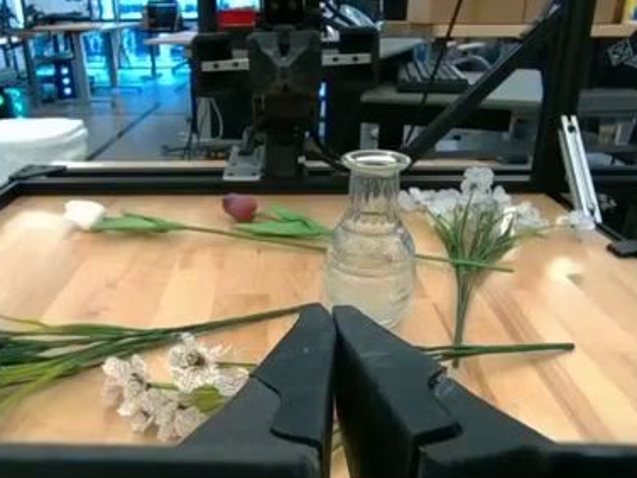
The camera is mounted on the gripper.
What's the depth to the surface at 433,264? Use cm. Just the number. 55.0
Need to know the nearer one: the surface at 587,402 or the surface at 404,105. surface at 587,402
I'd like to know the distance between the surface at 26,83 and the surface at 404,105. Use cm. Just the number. 422.0
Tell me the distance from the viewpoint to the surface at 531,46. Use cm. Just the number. 70.7
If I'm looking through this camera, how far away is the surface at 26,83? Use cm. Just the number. 436.2
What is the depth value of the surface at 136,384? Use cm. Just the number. 35.4
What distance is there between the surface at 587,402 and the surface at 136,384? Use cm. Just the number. 29.4
